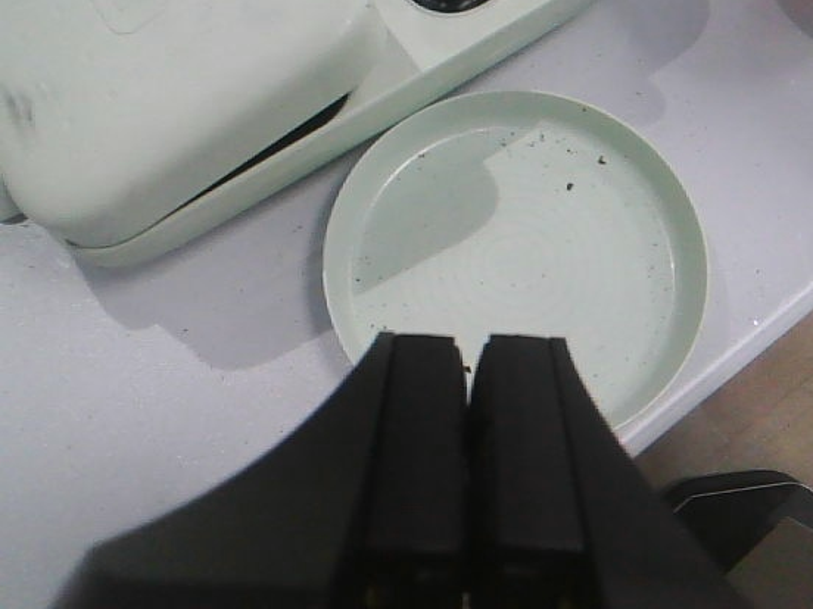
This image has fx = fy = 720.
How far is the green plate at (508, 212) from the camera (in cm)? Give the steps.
Real span ≈ 18.4 cm
Edges: (338, 198), (706, 291)
Span in the image = √((706 − 338)² + (291 − 198)²) = 380 px
Distance from the camera = focal length × real span / span in the image = 720 × 18.4 / 380 = 34.9 cm
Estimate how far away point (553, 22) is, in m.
0.380
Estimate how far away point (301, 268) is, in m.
0.365
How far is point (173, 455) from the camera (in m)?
0.330
